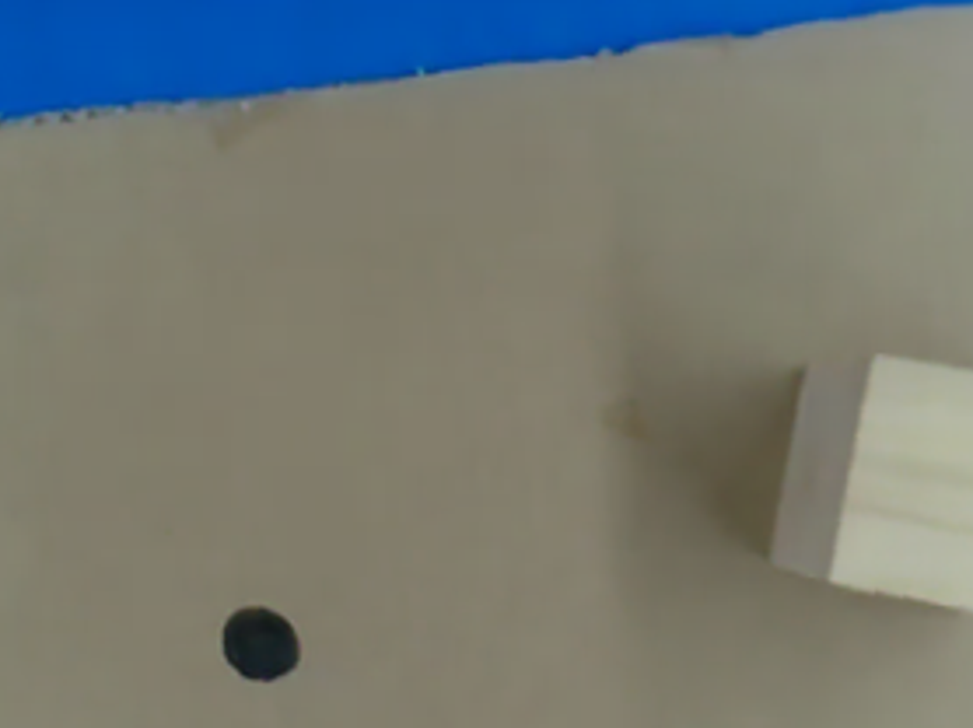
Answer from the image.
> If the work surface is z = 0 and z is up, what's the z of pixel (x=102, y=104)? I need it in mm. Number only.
0
